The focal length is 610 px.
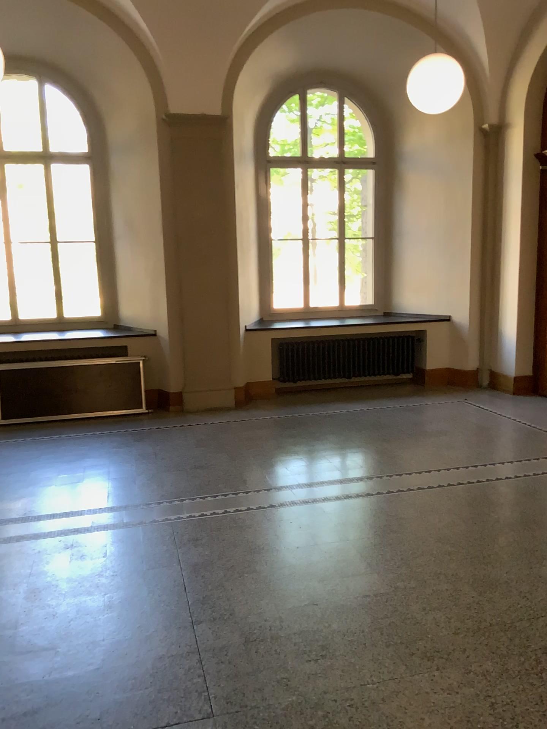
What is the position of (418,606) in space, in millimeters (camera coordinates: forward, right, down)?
(2881, 696, 1189)

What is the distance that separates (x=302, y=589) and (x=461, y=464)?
7.43 ft

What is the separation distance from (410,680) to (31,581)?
2.00 metres

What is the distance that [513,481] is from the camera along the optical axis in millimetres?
4418

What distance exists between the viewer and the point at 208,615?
9.36 ft

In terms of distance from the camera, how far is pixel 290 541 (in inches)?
142

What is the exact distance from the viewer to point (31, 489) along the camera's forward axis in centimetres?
448

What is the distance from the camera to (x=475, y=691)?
2.31 meters

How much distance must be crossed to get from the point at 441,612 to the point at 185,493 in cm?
216

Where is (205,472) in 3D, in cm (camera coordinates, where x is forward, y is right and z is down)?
(487, -54, 93)

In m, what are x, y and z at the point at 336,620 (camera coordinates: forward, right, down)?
(2.78, 0.29, 1.21)

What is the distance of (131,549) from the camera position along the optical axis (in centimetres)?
354

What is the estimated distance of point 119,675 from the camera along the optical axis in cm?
245

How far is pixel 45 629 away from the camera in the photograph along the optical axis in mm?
2775

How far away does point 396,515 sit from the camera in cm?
392
